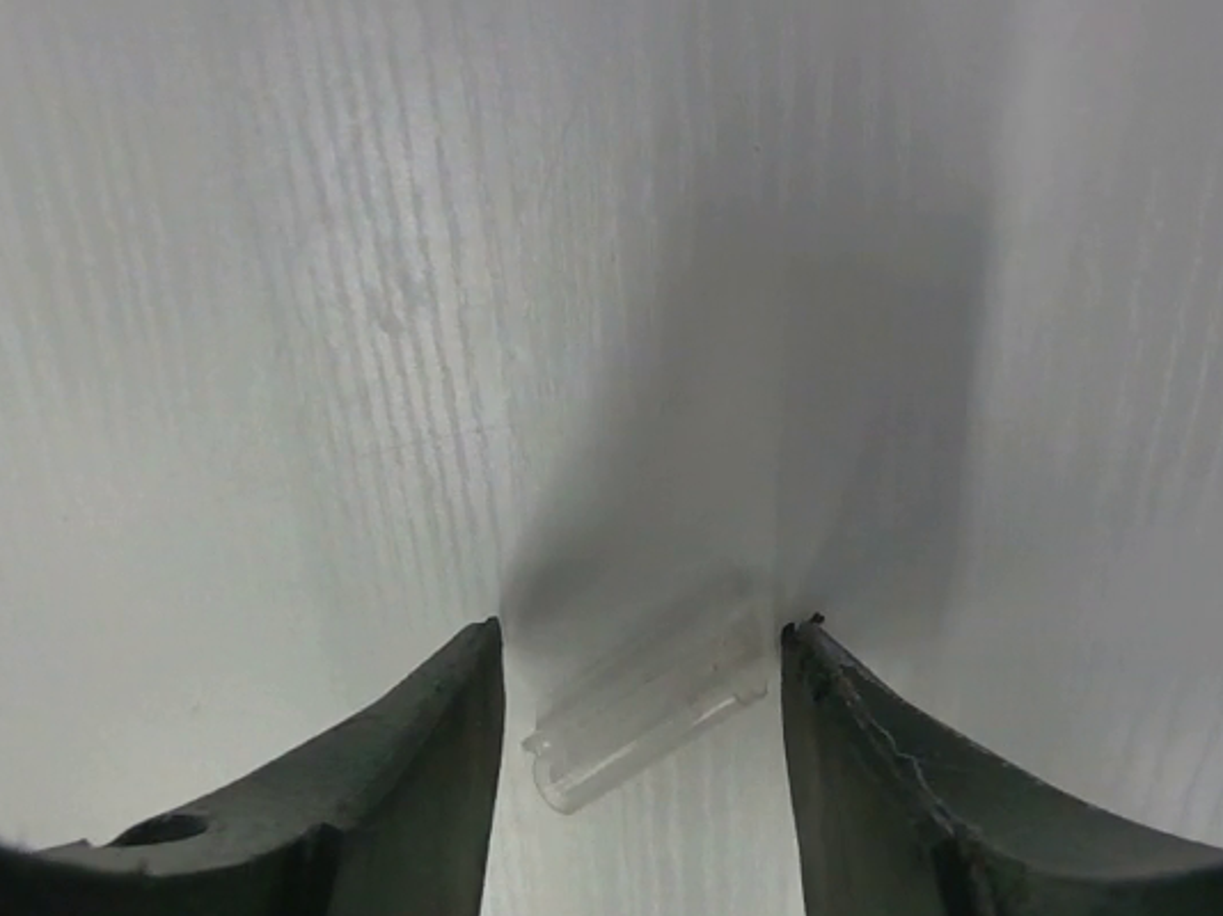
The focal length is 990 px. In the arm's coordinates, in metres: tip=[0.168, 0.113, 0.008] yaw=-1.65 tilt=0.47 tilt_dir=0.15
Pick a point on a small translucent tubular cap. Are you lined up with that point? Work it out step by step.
Small translucent tubular cap: pixel (685, 669)
Going straight down, the gripper lands at: (642, 629)
Gap right in the image ≈ 0.007 m
Gap up in the image ≈ -0.008 m
Image right, in the arm's axes = (cos(yaw), sin(yaw)) = (cos(-1.65), sin(-1.65)) = (-0.079, -0.997)
Image up, in the arm's axes = (-sin(yaw), cos(yaw)) = (0.997, -0.079)
Move = gap right * image right + gap up * image up = 0.007 * (-0.079, -0.997) + (-0.008) * (0.997, -0.079) = (-0.009, -0.006) m
Goal = tip + move = (0.168, 0.113) + (-0.009, -0.006) = (0.159, 0.107) m
Distance to move = sqrt((-0.009)^2 + (-0.006)^2) = 0.011 m
Lined up (within 0.02 m)? 0.011 < 0.02, so yes
